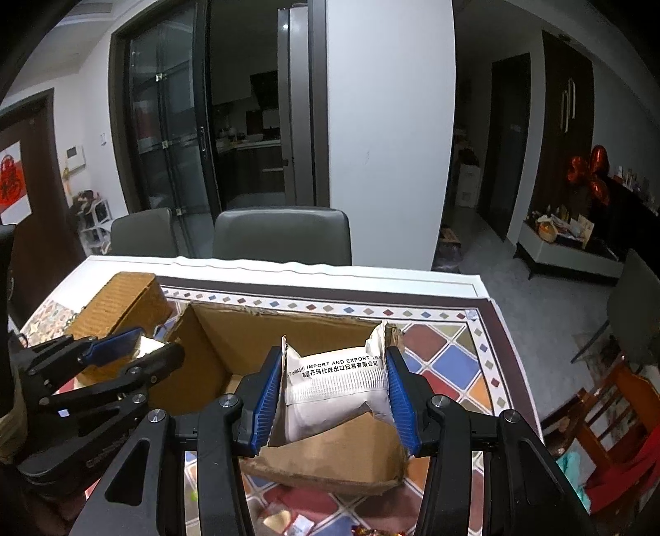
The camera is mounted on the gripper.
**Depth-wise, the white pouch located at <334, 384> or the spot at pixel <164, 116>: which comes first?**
The white pouch located at <334, 384> is in front.

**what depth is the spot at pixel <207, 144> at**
About 119.2 cm.

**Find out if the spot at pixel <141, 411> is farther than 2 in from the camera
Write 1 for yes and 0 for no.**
1

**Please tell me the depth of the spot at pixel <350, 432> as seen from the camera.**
I'd say 27.5 cm.

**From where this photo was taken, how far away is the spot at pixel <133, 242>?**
About 72.0 cm from the camera.

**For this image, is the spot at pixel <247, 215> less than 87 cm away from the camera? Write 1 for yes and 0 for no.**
1

